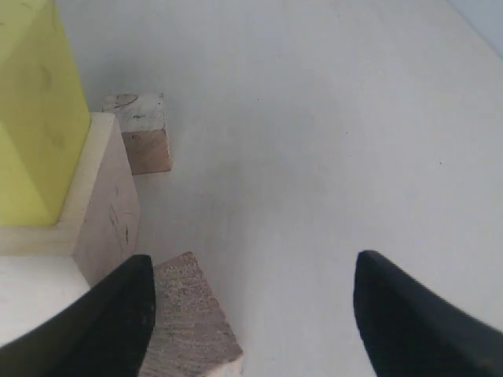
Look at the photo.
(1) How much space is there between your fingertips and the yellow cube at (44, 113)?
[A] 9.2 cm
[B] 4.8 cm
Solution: A
